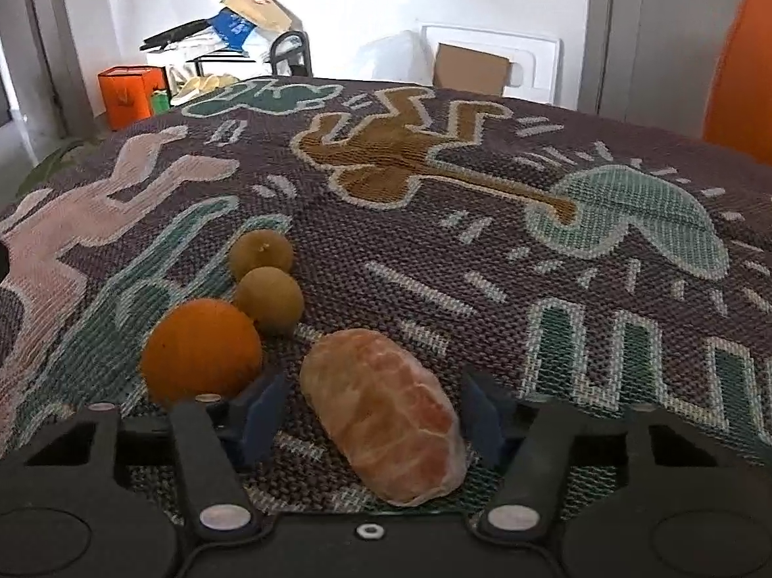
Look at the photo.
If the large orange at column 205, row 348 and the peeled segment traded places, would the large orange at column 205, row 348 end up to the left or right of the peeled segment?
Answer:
right
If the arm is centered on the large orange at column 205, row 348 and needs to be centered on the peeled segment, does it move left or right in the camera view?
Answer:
right
